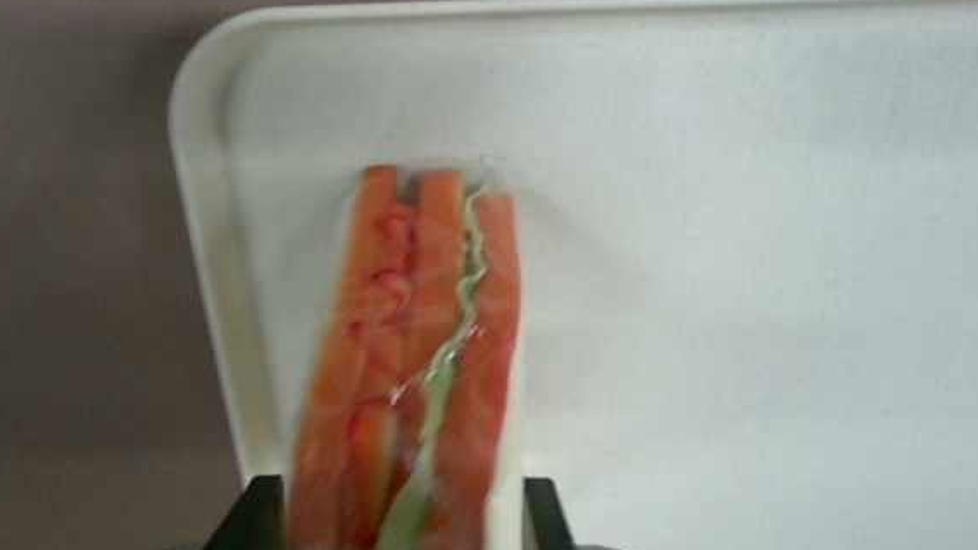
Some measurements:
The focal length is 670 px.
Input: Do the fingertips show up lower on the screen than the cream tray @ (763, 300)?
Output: yes
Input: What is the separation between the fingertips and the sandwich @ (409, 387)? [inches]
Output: approx. 1.3 in
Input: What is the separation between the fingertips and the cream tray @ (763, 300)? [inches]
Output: approx. 5.3 in
